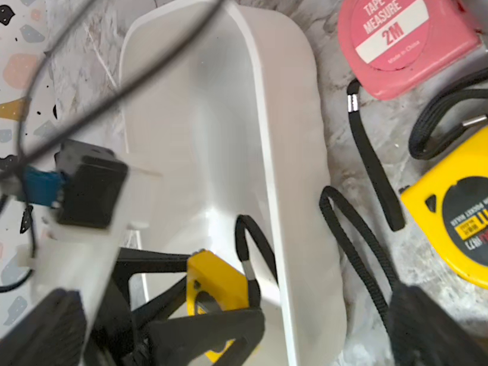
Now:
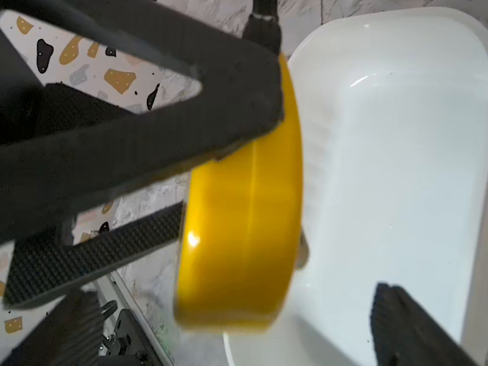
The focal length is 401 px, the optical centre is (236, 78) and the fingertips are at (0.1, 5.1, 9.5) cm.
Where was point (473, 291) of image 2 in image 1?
[287, 236]
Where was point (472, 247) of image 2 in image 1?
[276, 201]
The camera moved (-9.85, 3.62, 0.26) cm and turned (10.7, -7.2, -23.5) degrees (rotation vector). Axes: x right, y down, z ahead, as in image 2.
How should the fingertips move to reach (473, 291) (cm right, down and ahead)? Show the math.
Match in image 1: (287, 236)
Lens distortion: small
Without the rotation = (287, 236) rotated by (-10.7, 7.2, 23.5) degrees = (253, 351)
Parallax in x = 253 - 473 = -220 px
Pixels from centre = 253 - 236 = 17 px
Depth = (focal length * move right - pixels from centre * move ahead) / parallax = (401 * (-9.85) - 17 * 0.26) / (-220) = (-3949.85 - 4.42) / (-220) = -3954.27 / (-220) = 18.0 cm
Right of the camera ~ 10.6 cm
Down from the camera ~ 8.9 cm
Offset = (right, down, depth) - fingertips = (10.6, 8.9, 18.0) - (0.1, 5.1, 9.5) = (10.5, 3.8, 8.5) cm
Between the fingers? no
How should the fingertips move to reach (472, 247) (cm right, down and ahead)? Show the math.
Match in image 1: (276, 201)
Lens distortion: small
Without the rotation = (276, 201) rotated by (-10.7, 7.2, 23.5) degrees = (258, 307)
Parallax in x = 258 - 472 = -214 px
Pixels from centre = 258 - 236 = 22 px
Depth = (focal length * move right - pixels from centre * move ahead) / parallax = (401 * (-9.85) - 22 * 0.26) / (-214) = (-3949.85 - 5.72) / (-214) = -3955.57 / (-214) = 18.5 cm
Right of the camera ~ 10.9 cm
Down from the camera ~ 7.3 cm
Offset = (right, down, depth) - fingertips = (10.9, 7.3, 18.5) - (0.1, 5.1, 9.5) = (10.8, 2.2, 9.0) cm
Between the fingers? no
